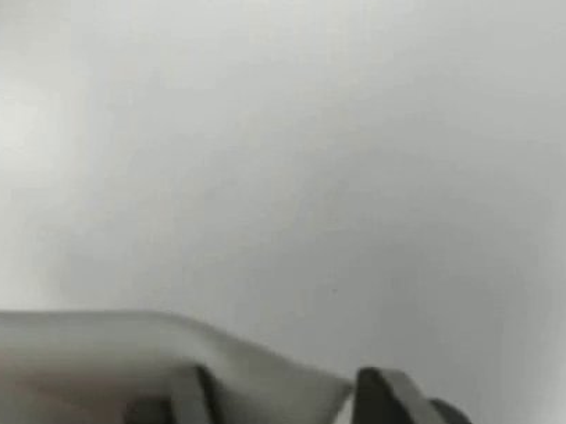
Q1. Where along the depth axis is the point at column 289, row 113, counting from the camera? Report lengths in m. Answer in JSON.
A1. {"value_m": 0.429}

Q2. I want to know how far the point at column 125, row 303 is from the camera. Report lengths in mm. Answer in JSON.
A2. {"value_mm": 473}

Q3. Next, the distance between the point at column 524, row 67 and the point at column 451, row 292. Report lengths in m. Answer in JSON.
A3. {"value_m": 0.093}

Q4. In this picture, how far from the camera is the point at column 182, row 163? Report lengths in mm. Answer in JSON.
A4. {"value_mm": 446}

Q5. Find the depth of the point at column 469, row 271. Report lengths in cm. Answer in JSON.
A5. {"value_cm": 43.2}

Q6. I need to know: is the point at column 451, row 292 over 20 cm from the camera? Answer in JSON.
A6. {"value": true}

